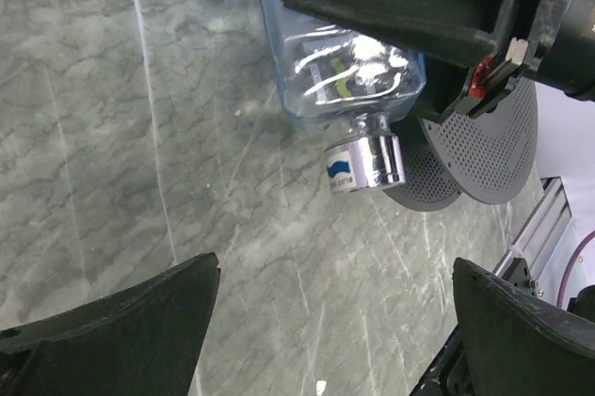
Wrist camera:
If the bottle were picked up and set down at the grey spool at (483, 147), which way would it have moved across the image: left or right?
right
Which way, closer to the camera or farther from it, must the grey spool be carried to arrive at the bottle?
closer
